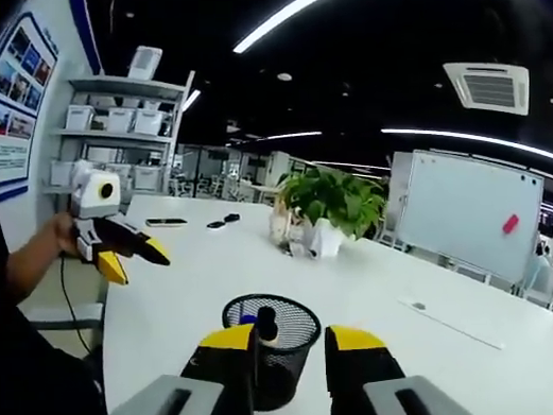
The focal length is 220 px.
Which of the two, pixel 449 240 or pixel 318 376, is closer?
pixel 318 376

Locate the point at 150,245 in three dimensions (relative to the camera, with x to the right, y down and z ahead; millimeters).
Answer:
(-158, 44, 244)

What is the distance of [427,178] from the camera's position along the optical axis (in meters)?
1.152

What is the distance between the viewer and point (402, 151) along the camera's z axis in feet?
15.260

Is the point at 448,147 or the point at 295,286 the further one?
the point at 448,147

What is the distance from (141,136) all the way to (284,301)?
7.639ft

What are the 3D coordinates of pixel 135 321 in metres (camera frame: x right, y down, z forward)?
(-0.207, 0.158, 0.245)

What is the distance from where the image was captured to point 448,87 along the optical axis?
6.217 ft

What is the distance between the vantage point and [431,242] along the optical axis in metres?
1.100

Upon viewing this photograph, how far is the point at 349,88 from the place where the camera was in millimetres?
3037

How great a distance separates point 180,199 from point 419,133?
13.559 feet

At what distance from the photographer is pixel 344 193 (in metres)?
0.659

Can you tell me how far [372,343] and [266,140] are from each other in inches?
240.34

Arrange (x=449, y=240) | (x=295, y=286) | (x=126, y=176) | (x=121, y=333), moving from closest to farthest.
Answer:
(x=121, y=333)
(x=295, y=286)
(x=449, y=240)
(x=126, y=176)

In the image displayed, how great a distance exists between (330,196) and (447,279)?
58.5cm

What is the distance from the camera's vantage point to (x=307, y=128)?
5141mm

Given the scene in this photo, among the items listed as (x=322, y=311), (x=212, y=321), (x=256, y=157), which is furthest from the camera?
(x=256, y=157)

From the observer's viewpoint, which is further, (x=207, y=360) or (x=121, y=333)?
(x=121, y=333)

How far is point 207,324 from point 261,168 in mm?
5874

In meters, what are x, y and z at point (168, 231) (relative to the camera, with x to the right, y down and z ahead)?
(-0.377, 0.079, 0.712)

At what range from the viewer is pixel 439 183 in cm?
108.1

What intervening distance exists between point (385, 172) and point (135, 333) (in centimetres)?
549.0

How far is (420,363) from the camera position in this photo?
0.227 metres
